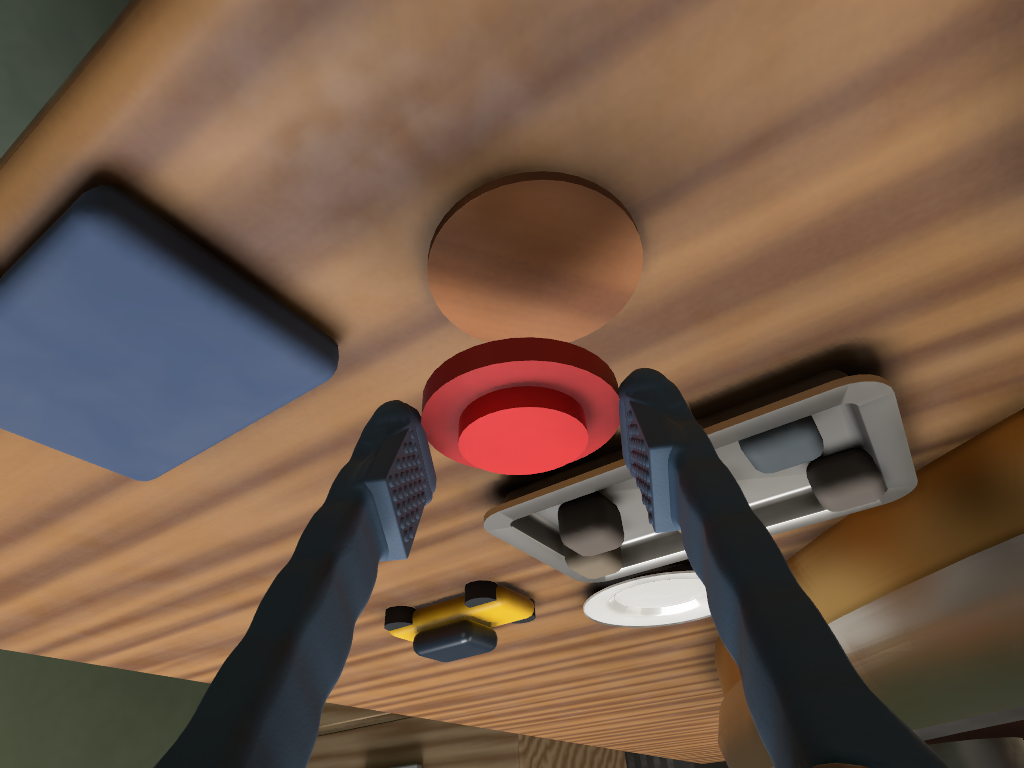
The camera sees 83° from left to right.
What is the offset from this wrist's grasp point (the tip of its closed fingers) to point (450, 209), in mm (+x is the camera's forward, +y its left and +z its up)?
(20, 25, 75)

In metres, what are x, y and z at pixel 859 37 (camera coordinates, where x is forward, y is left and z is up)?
(0.161, -0.097, 0.097)

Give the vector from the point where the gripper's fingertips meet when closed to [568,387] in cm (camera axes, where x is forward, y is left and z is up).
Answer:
(-1.7, -1.2, 1.5)

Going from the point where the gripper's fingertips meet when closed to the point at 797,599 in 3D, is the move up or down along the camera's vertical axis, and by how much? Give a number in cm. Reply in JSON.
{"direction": "down", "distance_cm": 1.8}

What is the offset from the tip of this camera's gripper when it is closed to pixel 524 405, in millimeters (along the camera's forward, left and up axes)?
(-22, 0, 10)

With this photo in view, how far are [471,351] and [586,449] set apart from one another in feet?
0.184

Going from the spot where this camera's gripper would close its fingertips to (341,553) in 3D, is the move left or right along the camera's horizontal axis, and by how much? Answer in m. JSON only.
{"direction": "left", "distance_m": 0.040}

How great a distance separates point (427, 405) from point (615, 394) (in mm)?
53

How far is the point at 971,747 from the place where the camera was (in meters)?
0.392

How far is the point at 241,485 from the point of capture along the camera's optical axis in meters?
0.332

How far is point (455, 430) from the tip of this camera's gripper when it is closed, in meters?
0.021

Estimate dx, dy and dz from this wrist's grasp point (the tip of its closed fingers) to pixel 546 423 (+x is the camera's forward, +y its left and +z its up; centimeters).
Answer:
(-1.6, -0.6, 0.5)

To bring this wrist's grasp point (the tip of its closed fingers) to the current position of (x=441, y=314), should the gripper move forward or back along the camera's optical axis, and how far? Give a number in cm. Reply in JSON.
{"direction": "forward", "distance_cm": 5.9}

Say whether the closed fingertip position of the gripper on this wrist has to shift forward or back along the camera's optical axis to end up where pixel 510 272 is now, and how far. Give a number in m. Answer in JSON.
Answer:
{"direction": "forward", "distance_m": 0.037}

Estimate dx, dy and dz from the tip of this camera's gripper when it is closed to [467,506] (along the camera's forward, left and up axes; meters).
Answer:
(0.191, 0.032, -0.062)

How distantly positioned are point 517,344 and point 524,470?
4.8 cm

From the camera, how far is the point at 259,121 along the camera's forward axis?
0.557 feet

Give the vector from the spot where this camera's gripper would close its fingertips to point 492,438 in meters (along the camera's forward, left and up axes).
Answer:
(-0.011, 0.009, 0.000)

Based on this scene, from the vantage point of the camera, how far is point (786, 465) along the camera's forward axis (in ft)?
0.953

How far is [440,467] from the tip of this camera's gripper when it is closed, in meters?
0.161
